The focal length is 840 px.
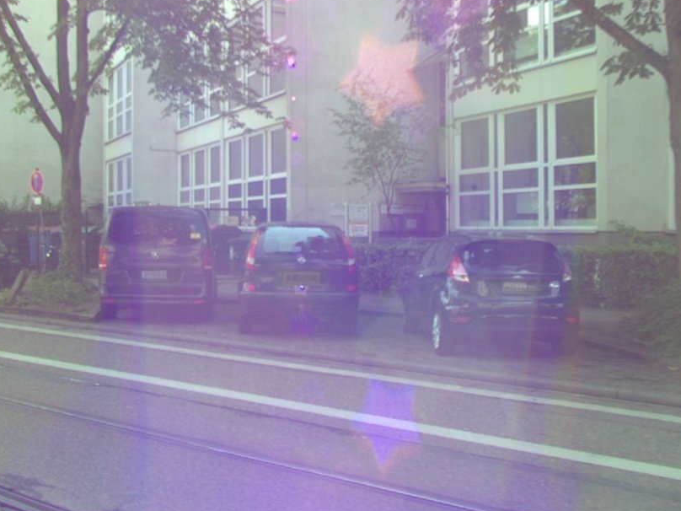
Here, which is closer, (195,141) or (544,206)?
(544,206)

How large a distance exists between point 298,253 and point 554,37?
10.0 metres

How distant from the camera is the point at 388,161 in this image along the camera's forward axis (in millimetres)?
23793

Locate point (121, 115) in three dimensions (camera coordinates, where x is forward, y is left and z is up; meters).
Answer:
(33.07, 8.78, 5.49)

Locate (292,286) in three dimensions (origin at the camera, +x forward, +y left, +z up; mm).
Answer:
(11359, 646, -398)

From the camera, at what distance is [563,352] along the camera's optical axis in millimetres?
10027

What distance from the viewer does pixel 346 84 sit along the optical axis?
75.9 ft

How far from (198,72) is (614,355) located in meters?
12.4

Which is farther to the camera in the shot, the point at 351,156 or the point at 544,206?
the point at 351,156

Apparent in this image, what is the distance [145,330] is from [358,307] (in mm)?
3219

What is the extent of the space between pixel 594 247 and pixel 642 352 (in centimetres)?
636

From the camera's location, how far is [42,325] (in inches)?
525

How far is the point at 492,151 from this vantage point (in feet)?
75.4

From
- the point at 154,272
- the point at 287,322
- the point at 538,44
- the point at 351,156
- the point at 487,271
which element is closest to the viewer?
the point at 487,271

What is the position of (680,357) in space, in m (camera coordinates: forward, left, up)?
(9.43, -3.67, -1.05)

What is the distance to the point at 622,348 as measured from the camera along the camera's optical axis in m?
10.4

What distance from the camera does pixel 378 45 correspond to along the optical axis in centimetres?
2351

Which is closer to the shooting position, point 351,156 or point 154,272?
point 154,272

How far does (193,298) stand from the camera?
13090 mm

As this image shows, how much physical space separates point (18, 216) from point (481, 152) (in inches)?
671

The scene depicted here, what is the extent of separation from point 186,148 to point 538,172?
13.3 m

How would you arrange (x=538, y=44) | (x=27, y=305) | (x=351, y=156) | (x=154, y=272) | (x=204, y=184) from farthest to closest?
(x=204, y=184) > (x=351, y=156) > (x=538, y=44) > (x=27, y=305) > (x=154, y=272)

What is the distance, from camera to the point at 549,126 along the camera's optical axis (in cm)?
1921
